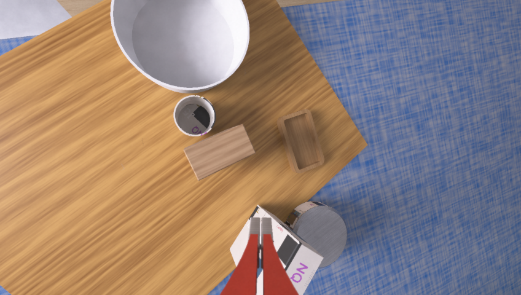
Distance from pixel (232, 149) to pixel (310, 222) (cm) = 16
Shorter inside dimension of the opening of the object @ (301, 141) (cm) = 4
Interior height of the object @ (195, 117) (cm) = 4
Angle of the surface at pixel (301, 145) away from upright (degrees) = 90
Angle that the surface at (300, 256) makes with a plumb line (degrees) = 90
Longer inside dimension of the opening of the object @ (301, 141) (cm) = 7
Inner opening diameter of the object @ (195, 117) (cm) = 4
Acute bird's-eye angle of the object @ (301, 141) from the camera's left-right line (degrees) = 71
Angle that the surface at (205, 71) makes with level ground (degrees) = 0
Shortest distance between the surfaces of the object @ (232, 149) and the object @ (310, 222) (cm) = 12
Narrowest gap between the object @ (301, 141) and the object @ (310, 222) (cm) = 4
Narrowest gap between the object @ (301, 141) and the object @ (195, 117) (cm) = 9
